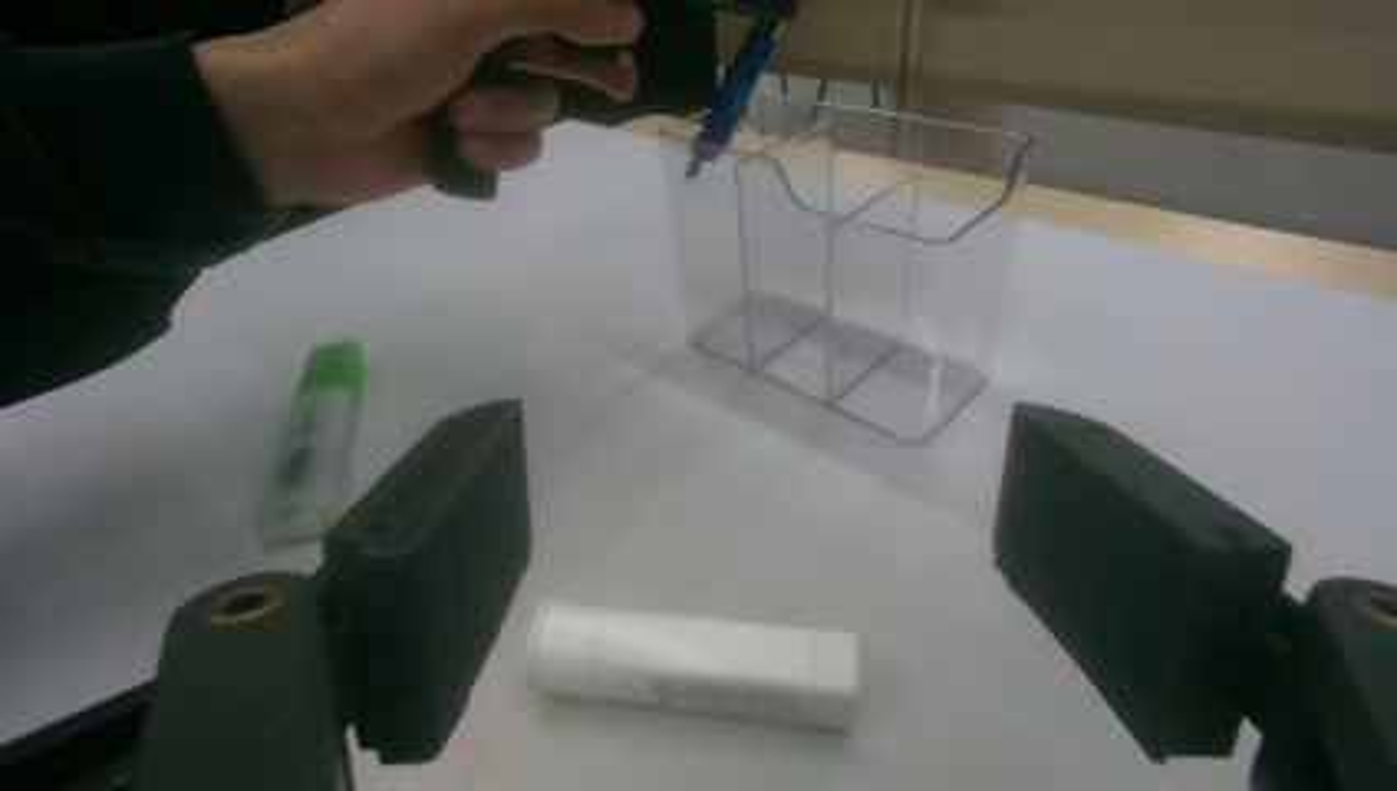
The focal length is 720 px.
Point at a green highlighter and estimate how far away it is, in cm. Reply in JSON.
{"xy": [311, 439], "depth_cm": 28.8}
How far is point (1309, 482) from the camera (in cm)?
24.3
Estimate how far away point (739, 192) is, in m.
0.266
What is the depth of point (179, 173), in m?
0.230
